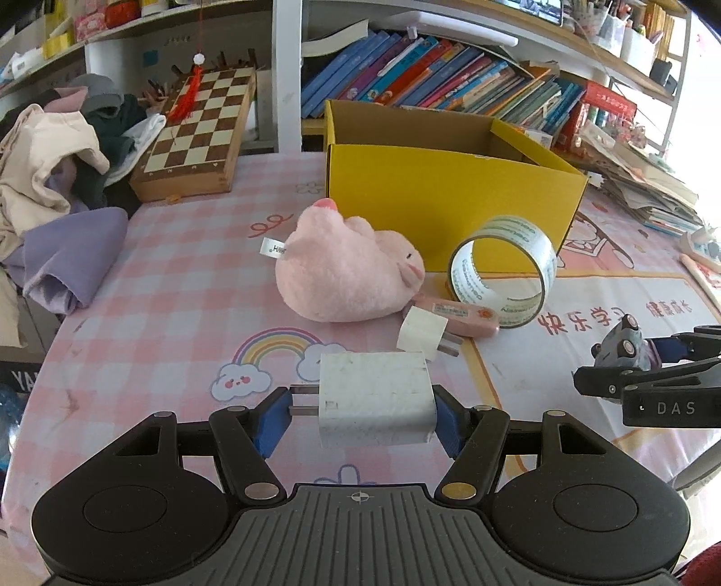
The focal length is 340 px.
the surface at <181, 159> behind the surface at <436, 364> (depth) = 13.4 cm
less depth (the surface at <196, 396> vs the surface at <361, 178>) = the surface at <196, 396>
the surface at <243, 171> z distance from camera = 46.1 cm
